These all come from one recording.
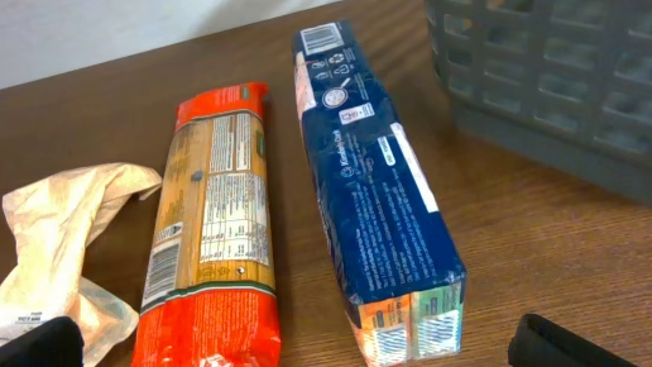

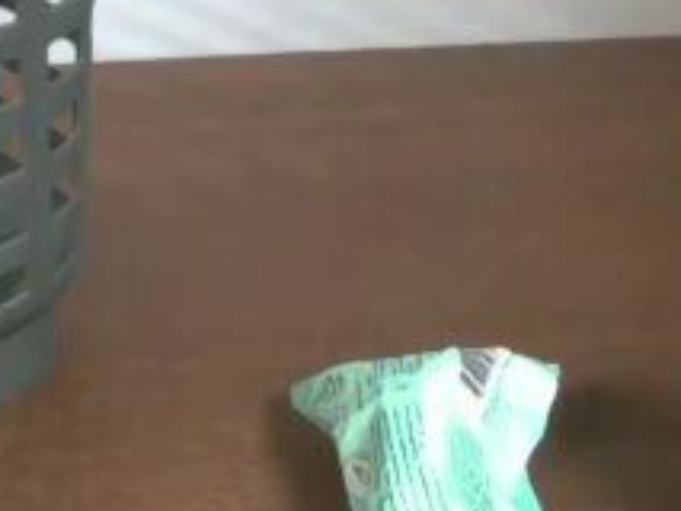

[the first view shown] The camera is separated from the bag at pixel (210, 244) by 0.262 m.
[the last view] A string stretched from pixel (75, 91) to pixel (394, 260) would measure 0.176 m.
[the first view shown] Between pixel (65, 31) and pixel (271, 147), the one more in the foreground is pixel (271, 147).
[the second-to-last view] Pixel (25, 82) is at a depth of 0.595 m.
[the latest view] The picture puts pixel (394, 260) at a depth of 0.434 m.
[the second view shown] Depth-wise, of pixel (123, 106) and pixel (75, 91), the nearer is pixel (75, 91).
